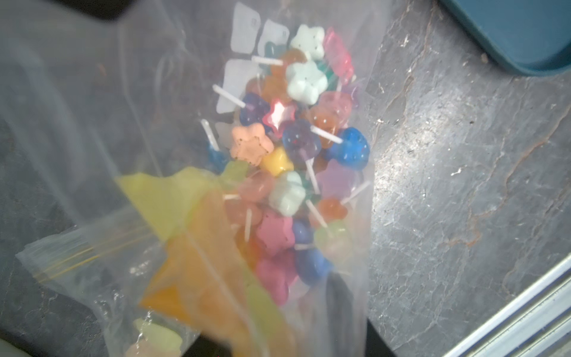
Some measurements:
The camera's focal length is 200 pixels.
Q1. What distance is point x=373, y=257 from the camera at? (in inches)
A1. roughly 6.6 inches

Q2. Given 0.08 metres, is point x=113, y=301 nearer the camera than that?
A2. no

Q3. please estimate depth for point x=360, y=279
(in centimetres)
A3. roughly 17.3 centimetres

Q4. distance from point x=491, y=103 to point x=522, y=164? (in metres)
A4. roughly 0.051 metres

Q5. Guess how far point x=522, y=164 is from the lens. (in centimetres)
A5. roughly 14.8 centimetres

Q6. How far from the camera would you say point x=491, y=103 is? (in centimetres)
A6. roughly 14.1 centimetres

